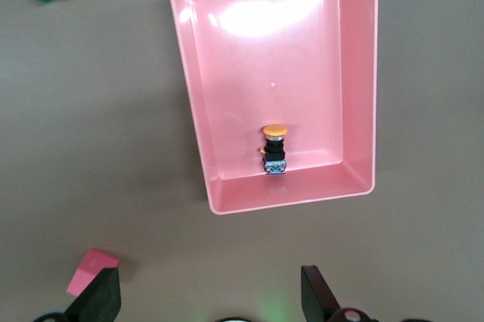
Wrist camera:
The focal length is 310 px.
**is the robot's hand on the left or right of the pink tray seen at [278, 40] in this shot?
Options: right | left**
left

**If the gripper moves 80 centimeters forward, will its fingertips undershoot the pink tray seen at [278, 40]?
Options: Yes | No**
No

